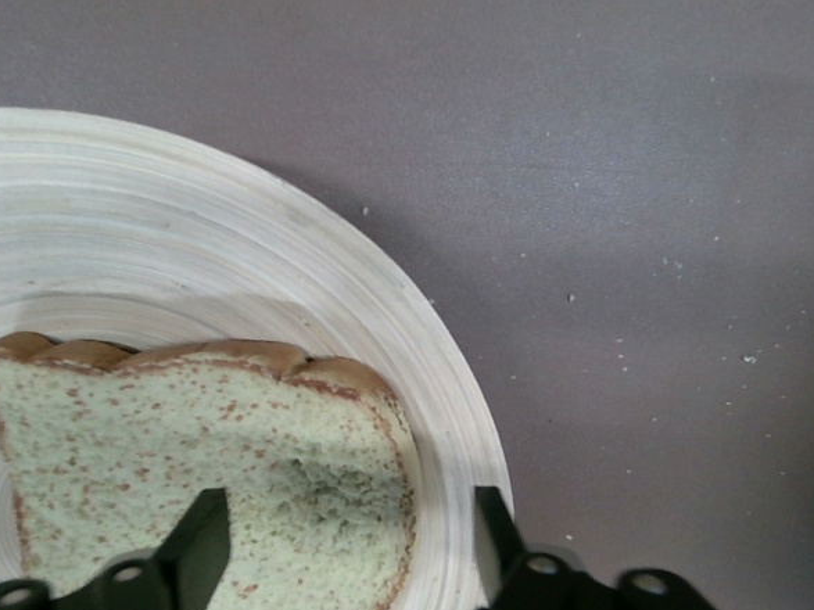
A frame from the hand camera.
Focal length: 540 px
(1) Does the bread at (113, 434) appear somewhere other than left of the photo's centre?
Solution: no
(2) After mirroring the image top-to-bottom, is the plate at (88, 226) on the left or right side?
Solution: left
(3) Say someone nudges the bread at (113, 434) straight toward the middle of the picture. Would it slide right or left?
Solution: right
